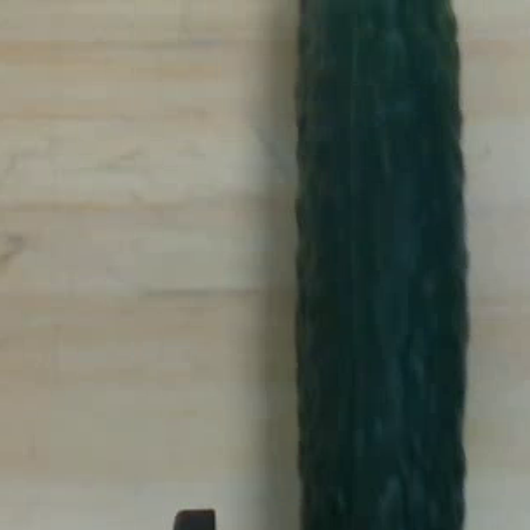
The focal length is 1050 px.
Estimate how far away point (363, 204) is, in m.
0.224
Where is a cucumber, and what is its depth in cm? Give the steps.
Pixel: (380, 192)
Edge pixels: (297, 353), (465, 352)
Apparent span = sqrt((465 - 297)^2 + (353 - 352)^2) = 168 px
True span ≈ 3.5 cm
Depth = focal length * true span / apparent span = 1050 * 3.5 / 168 = 21.9 cm
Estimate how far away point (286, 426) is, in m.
0.252
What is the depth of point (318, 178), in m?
0.233
